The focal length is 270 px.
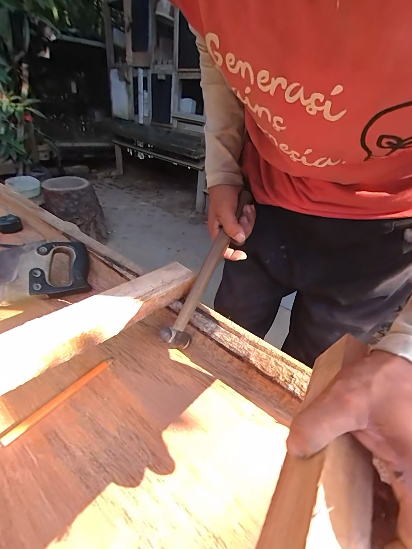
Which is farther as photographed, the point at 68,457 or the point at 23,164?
the point at 23,164

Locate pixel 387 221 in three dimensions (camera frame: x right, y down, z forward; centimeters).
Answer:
(26.2, -7.7, 38.4)

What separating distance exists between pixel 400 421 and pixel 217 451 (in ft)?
0.738

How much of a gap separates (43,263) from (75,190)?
120.3 cm

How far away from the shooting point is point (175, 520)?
0.264 m

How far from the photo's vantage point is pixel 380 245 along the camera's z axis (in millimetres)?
416

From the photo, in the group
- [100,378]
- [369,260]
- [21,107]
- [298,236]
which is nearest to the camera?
[100,378]

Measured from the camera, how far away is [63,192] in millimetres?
1529

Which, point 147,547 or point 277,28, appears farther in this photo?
point 147,547

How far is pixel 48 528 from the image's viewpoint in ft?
0.826

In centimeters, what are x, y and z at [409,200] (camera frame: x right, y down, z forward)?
(26.8, -9.7, 35.0)

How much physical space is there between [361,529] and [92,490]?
256 millimetres

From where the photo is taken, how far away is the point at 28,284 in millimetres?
475

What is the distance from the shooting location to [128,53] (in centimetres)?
220.8

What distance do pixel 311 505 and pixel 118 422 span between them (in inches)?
10.20

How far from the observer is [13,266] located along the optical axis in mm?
487

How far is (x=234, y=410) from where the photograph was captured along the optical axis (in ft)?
1.195

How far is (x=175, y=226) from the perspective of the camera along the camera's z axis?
6.601 feet

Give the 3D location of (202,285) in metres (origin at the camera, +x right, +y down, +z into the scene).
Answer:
(-0.005, 0.017, 0.418)

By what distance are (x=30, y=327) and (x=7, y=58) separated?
7.299 feet

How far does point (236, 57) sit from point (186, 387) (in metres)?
0.388

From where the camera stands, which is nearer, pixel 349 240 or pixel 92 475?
pixel 92 475

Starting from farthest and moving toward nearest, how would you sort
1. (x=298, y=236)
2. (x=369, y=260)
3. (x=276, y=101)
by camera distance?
(x=298, y=236) → (x=369, y=260) → (x=276, y=101)
